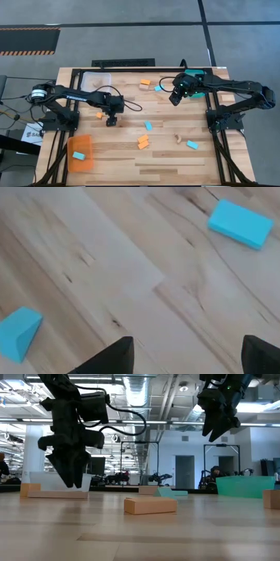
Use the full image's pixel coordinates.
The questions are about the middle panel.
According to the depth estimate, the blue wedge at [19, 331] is 27.8 cm from the camera.
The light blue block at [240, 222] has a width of 3.4 cm.
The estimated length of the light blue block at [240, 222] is 6.1 cm.
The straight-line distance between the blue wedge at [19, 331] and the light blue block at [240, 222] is 25.7 cm.
